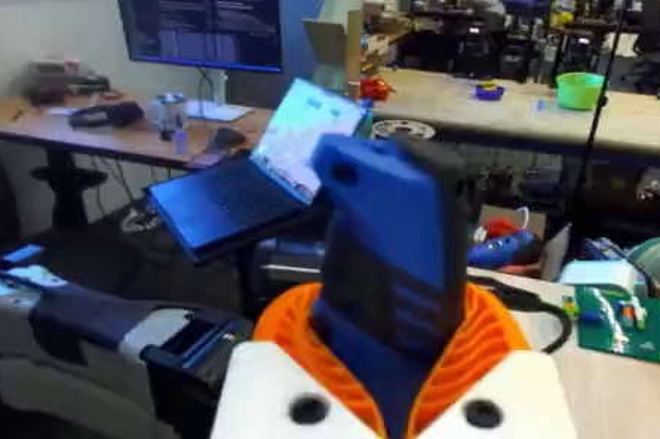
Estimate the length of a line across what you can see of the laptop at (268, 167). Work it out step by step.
Physical span ≈ 43.5 cm
Edges: (176, 236), (355, 104)
Span in the image = √((355 - 176)² + (236 - 104)²) = 222 px
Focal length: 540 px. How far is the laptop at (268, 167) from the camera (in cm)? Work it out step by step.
Distance from the camera = focal length · physical span / span in the image = 540 · 43.5 / 222 = 105.8 cm
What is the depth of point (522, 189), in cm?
332.1
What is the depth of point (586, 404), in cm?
64.4
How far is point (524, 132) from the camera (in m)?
2.323
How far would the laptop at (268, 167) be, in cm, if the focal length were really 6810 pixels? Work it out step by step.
Distance from the camera = focal length · physical span / span in the image = 6810 · 43.5 / 222 = 1334.4 cm
